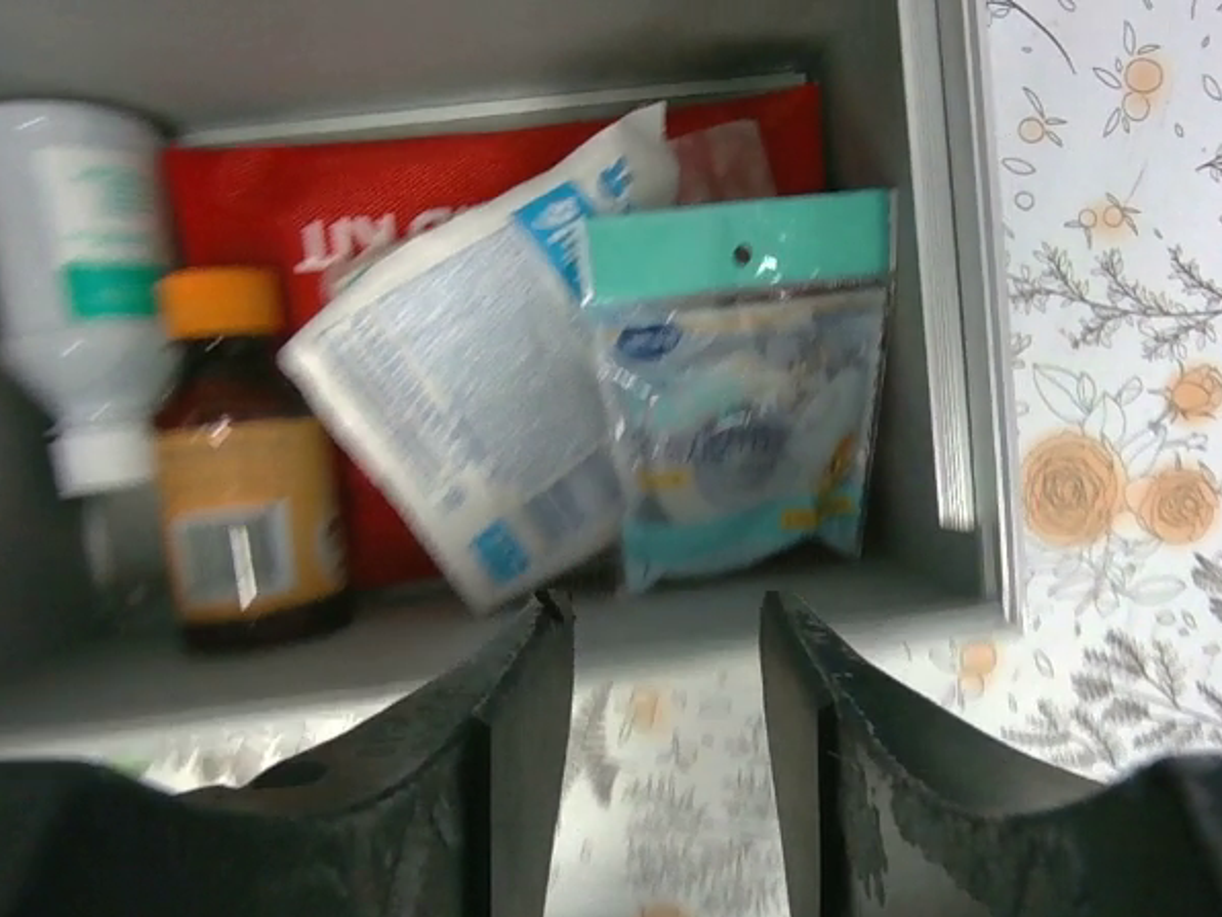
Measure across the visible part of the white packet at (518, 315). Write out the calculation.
Actual size ≈ 7.8 cm
Edge pixels: (460, 213), (620, 493)
Size in pixels = √((620 − 460)² + (493 − 213)²) = 322 px
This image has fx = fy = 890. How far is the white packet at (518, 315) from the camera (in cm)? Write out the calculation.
Depth = focal length × actual size ÷ size in pixels = 890 × 7.8 ÷ 322 = 21.6 cm
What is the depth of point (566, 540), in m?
0.232
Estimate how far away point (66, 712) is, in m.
0.189
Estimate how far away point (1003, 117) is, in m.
0.290
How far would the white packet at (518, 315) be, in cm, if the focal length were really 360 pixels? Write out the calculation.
Depth = focal length × actual size ÷ size in pixels = 360 × 7.8 ÷ 322 = 8.7 cm
